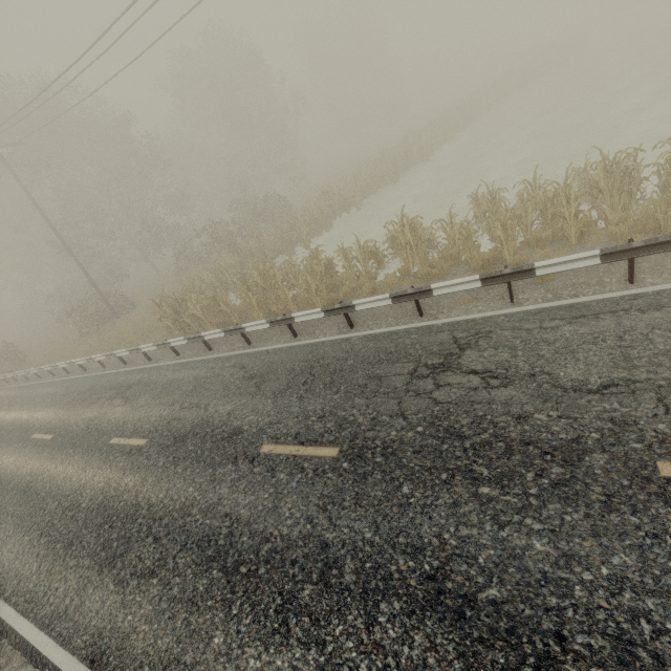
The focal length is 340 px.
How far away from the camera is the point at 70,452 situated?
399 inches

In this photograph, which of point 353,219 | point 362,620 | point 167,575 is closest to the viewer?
point 362,620

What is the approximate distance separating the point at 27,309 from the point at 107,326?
3215cm

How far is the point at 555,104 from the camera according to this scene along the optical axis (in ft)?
77.9

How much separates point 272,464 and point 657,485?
5320 mm

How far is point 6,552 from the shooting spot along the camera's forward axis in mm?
7629

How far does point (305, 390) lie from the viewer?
24.9 ft

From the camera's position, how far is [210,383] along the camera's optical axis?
32.7ft

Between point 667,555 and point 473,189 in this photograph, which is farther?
point 473,189

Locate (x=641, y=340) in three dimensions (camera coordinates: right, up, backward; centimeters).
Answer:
(459, -7, -504)

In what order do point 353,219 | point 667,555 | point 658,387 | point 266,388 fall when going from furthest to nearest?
point 353,219 → point 266,388 → point 658,387 → point 667,555

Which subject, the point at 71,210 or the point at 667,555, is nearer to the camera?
the point at 667,555

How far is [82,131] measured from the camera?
84.7 feet

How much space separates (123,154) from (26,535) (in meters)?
28.3

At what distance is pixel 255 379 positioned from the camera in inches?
356

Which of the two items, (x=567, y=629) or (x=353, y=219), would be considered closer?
(x=567, y=629)

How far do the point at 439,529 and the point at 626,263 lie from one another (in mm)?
6652

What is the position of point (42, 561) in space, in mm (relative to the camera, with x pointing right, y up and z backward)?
(-5974, -4606, -6840)

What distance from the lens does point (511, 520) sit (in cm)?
386
